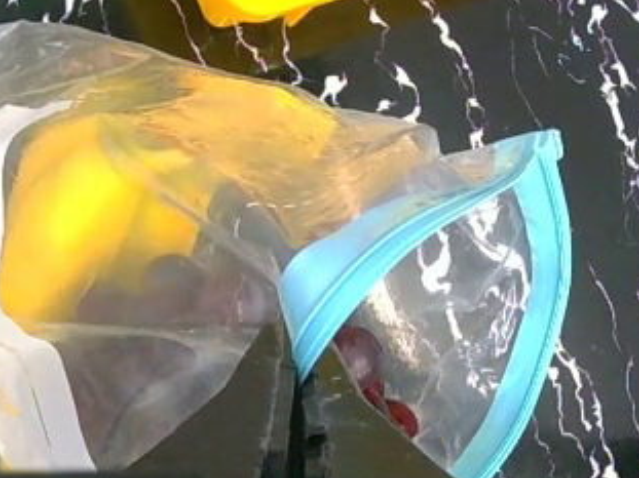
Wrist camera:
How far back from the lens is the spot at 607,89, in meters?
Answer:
Around 0.483 meters.
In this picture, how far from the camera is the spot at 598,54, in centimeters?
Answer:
48.4 centimeters or so.
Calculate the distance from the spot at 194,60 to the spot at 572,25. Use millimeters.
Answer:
235 millimeters
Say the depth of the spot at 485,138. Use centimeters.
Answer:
Close to 44.2 centimeters.
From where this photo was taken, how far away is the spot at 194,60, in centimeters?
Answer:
The spot at 194,60 sits about 37.7 centimeters away.
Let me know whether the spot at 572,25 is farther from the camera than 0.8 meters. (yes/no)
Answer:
no
